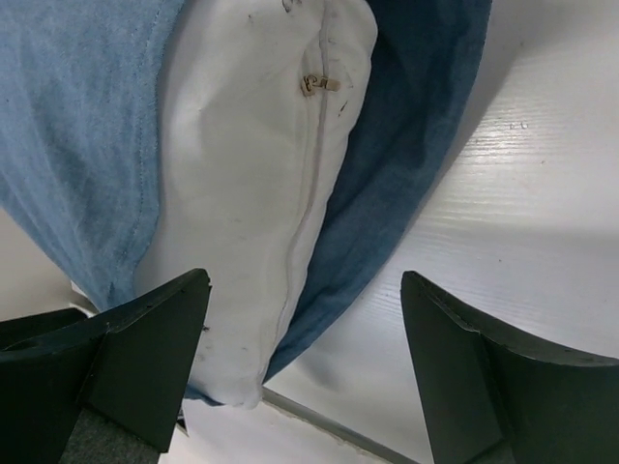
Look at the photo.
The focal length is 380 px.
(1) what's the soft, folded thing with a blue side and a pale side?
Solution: cloth
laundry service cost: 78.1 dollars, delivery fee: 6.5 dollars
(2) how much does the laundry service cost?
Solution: 78.1 dollars
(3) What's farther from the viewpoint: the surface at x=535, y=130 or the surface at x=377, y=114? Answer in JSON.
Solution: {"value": "surface at x=377, y=114"}
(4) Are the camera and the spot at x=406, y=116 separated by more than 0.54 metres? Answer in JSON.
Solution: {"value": false}
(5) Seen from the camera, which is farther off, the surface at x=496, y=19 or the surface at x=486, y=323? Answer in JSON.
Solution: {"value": "surface at x=496, y=19"}
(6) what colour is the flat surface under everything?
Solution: white
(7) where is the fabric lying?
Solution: on the white surface
